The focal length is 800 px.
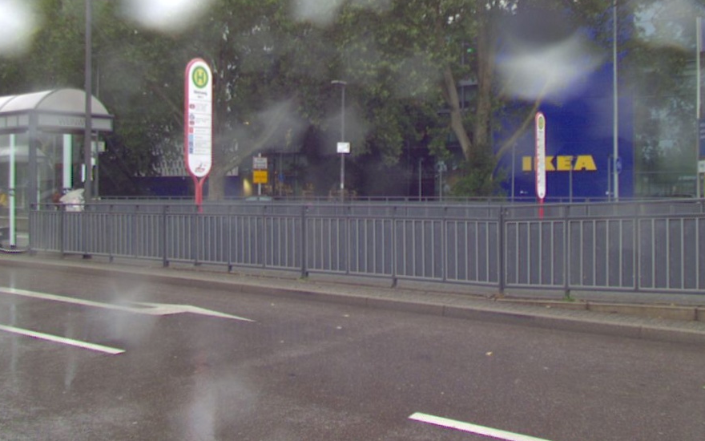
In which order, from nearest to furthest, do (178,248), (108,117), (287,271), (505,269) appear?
1. (505,269)
2. (287,271)
3. (178,248)
4. (108,117)

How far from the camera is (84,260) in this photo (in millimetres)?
13654

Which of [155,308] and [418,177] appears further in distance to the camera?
[418,177]

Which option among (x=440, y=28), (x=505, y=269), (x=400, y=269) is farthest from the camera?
(x=440, y=28)

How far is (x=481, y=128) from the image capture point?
36.3 meters

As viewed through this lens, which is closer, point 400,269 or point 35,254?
point 400,269

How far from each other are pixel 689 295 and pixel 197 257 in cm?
675

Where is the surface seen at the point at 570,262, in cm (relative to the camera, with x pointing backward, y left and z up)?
(-819, -218, -40)

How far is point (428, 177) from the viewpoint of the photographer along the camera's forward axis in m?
67.4

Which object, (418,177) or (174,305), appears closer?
(174,305)

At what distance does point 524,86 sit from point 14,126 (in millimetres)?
27633

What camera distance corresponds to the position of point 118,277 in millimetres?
11785

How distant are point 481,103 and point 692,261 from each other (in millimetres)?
29185

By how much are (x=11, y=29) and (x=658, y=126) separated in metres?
56.9

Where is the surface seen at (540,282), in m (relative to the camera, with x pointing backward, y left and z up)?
(-8.44, -1.94, -0.61)

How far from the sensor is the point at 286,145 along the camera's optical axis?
64.3 m

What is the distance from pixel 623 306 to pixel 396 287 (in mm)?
2708

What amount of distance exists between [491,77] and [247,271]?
2656 centimetres

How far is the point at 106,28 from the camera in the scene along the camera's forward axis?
4105cm

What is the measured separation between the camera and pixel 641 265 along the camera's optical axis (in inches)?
307

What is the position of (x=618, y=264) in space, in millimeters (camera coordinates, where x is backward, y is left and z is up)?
(-7883, -2554, -399)

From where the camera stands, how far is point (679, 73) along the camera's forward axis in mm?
35777

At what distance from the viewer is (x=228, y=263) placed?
37.1 feet
